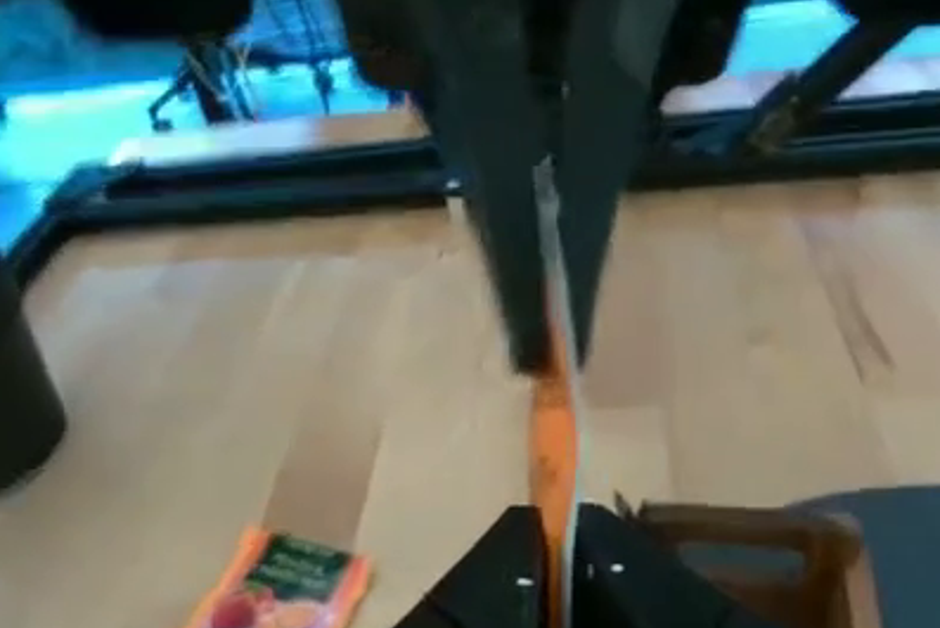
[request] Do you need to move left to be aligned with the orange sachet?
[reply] yes
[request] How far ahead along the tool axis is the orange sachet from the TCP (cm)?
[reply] 17.4 centimeters
